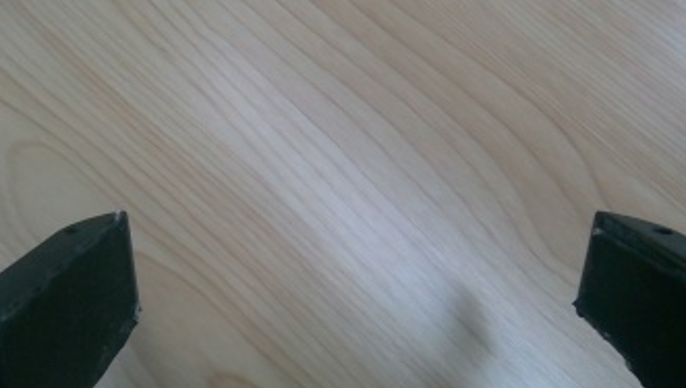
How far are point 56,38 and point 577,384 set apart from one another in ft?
0.655

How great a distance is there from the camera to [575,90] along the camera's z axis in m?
0.159

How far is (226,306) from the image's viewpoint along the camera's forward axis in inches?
4.93

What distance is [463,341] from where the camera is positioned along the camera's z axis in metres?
0.126

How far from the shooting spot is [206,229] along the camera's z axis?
0.133m

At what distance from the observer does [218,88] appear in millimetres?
151

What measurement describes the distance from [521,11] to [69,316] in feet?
0.568

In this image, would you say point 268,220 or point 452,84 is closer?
point 268,220

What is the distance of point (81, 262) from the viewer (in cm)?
6.9

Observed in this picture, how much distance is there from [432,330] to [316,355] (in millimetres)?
33

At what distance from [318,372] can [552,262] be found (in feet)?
0.247

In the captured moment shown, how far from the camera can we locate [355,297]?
5.05 inches

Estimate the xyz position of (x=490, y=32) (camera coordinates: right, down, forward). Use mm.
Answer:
(53, -58, 166)

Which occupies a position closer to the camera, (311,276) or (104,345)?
(104,345)

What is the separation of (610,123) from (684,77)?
0.035m

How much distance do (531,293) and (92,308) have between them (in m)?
0.114

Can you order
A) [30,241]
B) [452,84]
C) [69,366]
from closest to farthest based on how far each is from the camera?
[69,366] < [30,241] < [452,84]

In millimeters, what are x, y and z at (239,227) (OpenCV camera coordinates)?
(-31, 10, 134)

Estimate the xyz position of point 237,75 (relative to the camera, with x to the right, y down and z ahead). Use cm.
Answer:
(-3.6, -4.1, 15.3)

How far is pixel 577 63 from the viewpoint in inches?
6.43

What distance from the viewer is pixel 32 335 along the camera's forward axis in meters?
0.058

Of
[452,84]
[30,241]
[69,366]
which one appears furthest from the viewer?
[452,84]

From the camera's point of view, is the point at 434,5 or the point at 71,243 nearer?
the point at 71,243
